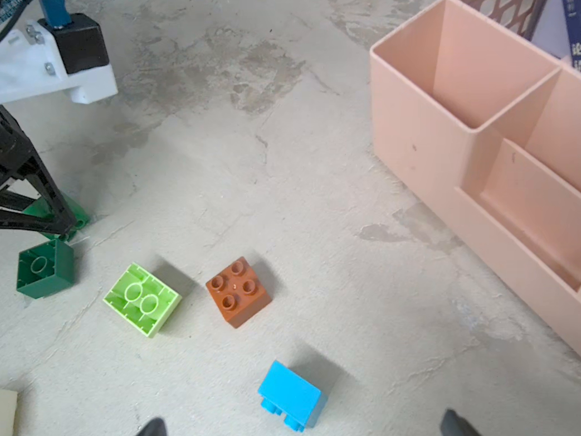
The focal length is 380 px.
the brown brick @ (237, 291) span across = 1.2 inches
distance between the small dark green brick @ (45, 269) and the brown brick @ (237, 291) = 6.1 inches
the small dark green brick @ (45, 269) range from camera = 11.2 inches
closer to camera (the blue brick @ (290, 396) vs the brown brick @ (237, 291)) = the blue brick
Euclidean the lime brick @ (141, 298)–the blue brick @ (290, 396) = 4.9 inches
